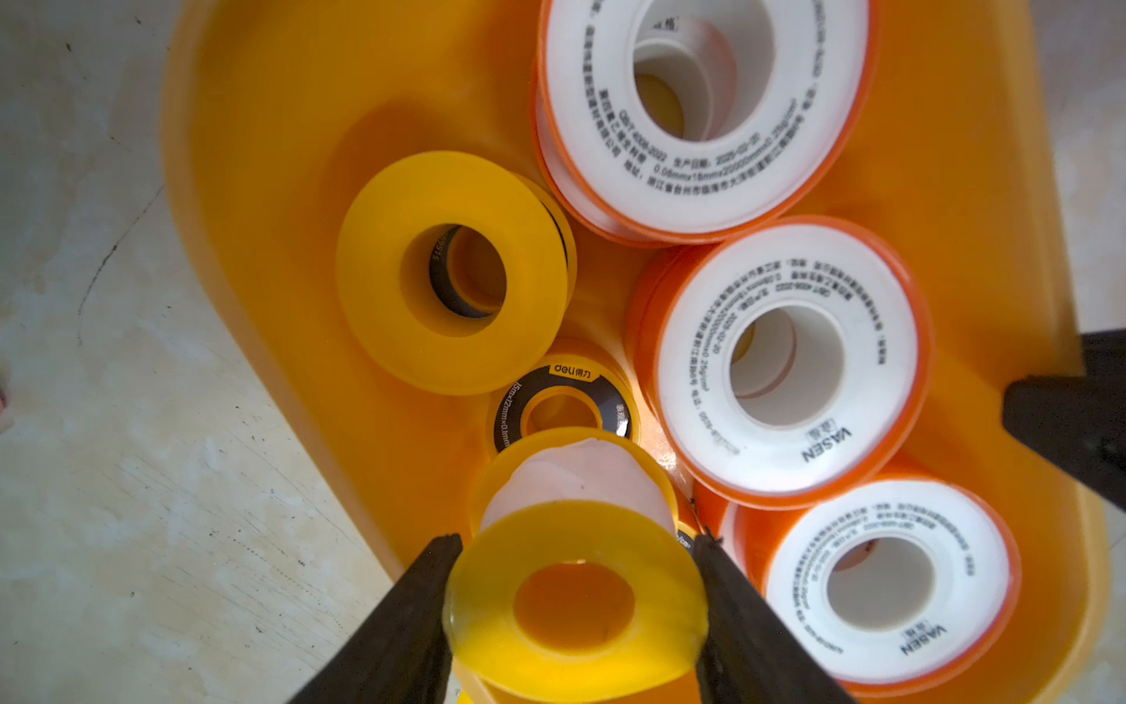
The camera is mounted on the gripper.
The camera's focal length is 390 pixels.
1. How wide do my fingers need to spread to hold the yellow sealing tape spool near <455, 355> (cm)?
Somewhere near 5.8 centimetres.
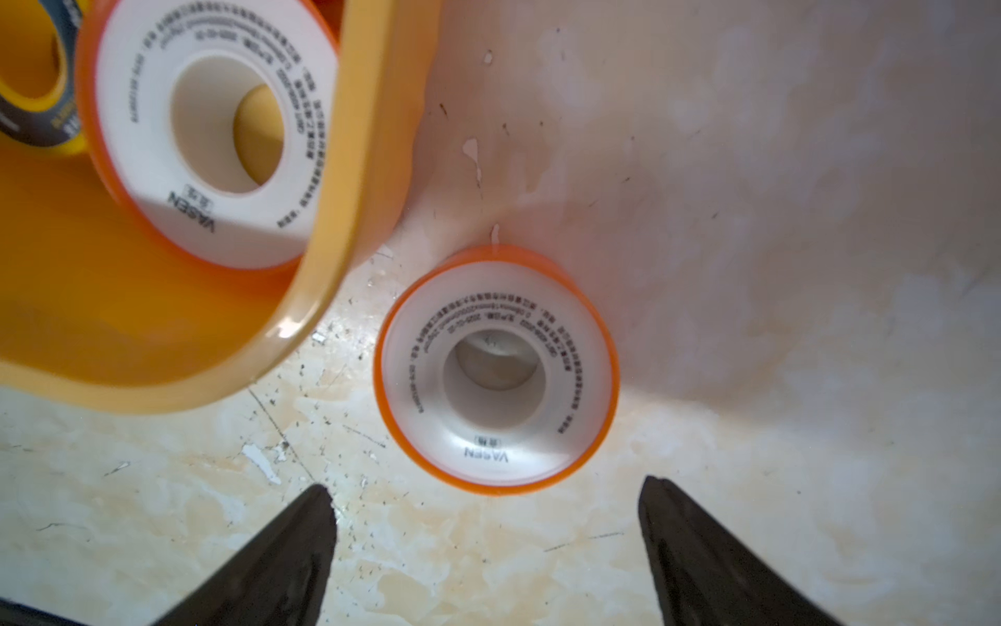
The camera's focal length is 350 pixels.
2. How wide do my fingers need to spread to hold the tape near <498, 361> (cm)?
Somewhere near 7.1 centimetres.
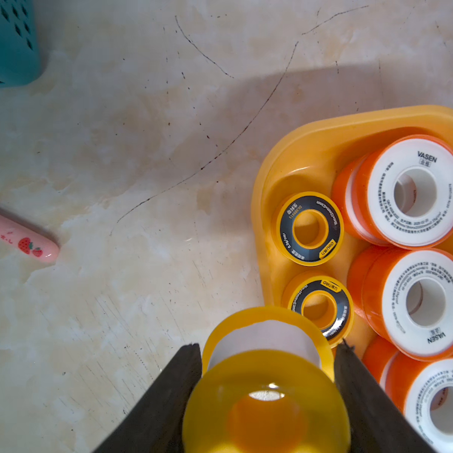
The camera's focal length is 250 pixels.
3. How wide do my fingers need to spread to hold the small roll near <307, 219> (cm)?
Somewhere near 5.4 centimetres.
